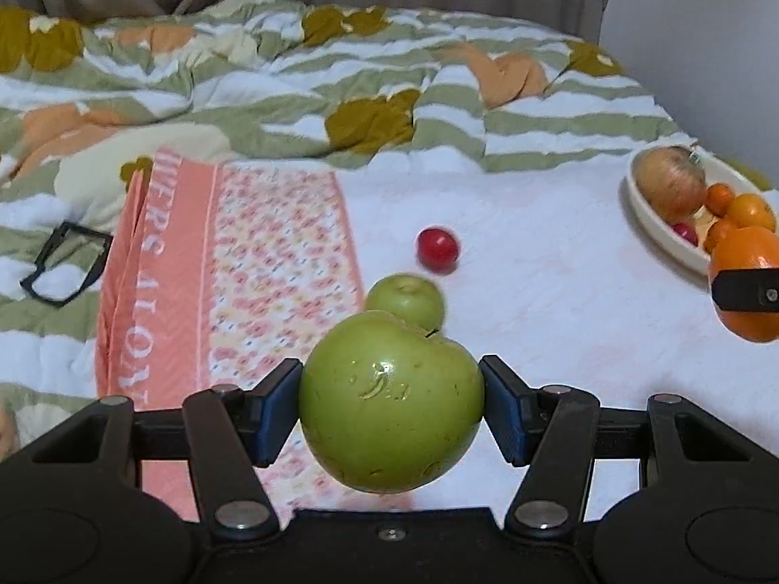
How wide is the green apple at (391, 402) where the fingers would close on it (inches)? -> 1.9 inches
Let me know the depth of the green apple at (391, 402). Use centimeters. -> 11.8 centimeters
